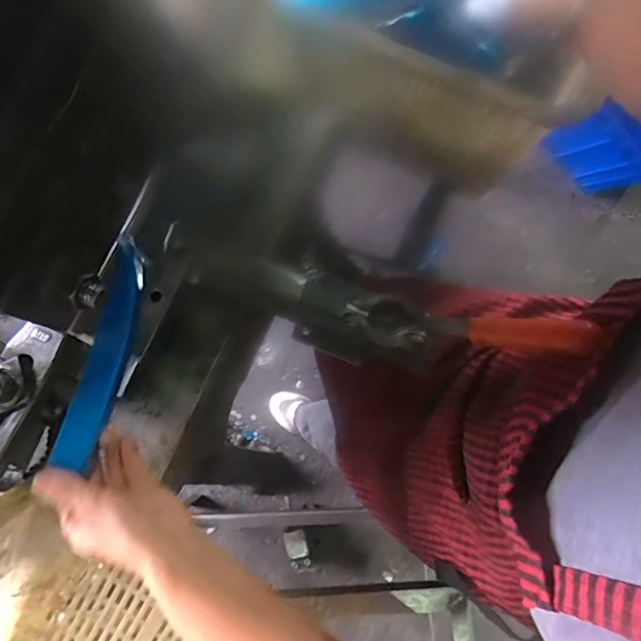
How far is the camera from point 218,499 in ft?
3.795

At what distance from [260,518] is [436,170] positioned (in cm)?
83.4

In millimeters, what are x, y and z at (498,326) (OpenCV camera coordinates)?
(123, 4, 332)

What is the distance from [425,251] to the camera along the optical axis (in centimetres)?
122.5

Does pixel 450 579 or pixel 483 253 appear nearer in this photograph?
pixel 450 579

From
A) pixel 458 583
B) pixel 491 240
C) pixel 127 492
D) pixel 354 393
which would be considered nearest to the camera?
pixel 127 492

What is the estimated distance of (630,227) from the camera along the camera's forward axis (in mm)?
1188

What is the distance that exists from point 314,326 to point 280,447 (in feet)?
2.619

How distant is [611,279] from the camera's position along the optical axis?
1.233 meters

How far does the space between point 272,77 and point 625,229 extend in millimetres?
919

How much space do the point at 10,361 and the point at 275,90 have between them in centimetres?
80.8

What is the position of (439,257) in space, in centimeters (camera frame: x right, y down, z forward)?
(30.2, -16.0, 122.0)

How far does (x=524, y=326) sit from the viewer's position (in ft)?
1.037

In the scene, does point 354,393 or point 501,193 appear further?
point 501,193

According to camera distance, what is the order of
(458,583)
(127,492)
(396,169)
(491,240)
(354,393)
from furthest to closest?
(491,240), (396,169), (354,393), (458,583), (127,492)

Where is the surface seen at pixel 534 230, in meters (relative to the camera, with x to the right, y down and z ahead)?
(0.520, -0.220, 1.171)

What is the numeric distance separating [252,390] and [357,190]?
0.556 metres

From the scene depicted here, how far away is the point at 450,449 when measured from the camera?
0.501 meters

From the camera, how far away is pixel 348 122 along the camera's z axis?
0.996 meters

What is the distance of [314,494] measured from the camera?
116.4 centimetres

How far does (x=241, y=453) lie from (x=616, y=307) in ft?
2.611

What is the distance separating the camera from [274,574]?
1125mm

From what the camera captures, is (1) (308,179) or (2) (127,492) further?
(1) (308,179)
